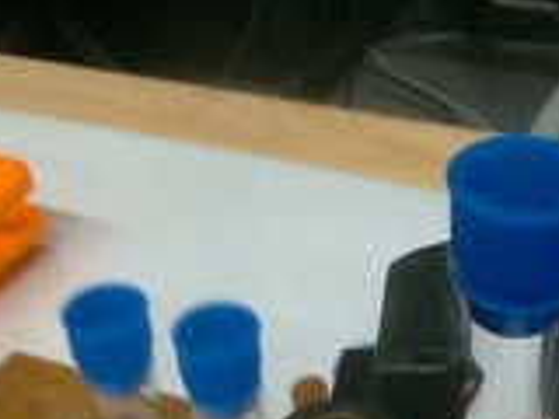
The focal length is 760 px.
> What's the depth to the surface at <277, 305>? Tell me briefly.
0.33 m or so.
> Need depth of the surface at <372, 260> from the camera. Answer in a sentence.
Its depth is about 0.35 m.
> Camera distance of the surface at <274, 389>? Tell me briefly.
Somewhere near 0.30 m.
